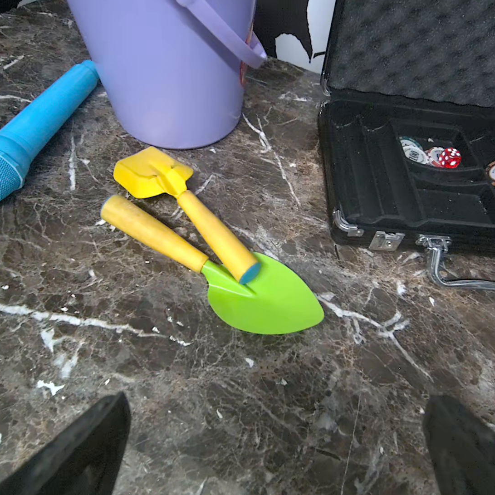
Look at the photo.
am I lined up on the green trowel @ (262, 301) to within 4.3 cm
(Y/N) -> N
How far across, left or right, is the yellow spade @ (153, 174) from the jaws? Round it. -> left: 12 cm
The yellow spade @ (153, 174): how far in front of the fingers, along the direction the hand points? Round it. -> 23 cm
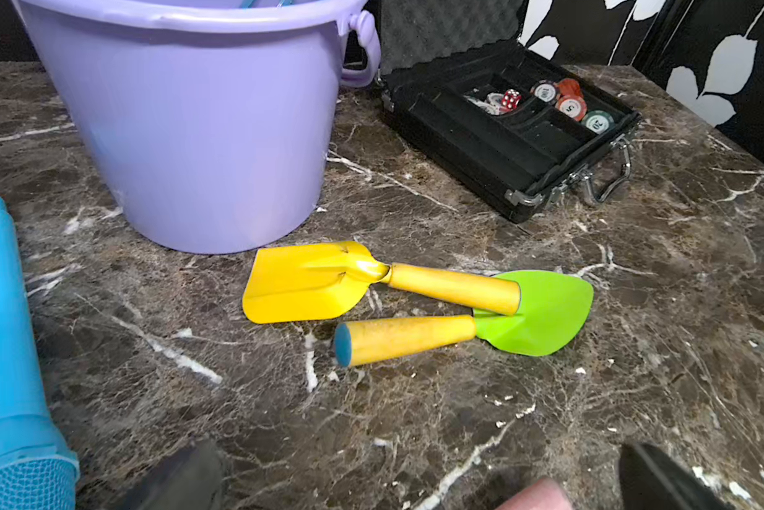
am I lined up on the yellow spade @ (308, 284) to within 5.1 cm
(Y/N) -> N
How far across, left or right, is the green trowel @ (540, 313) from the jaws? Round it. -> right: 10 cm
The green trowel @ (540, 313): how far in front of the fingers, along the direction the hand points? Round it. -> 20 cm
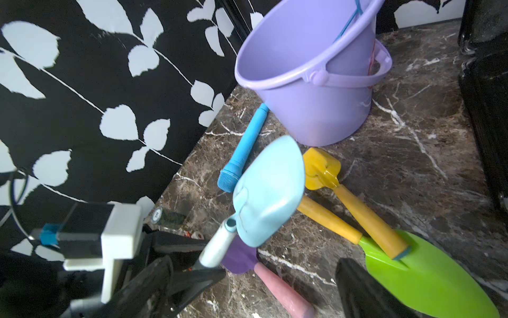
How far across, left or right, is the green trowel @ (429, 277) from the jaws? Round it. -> right: 19 cm
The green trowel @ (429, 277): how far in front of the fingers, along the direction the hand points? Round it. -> 6 cm
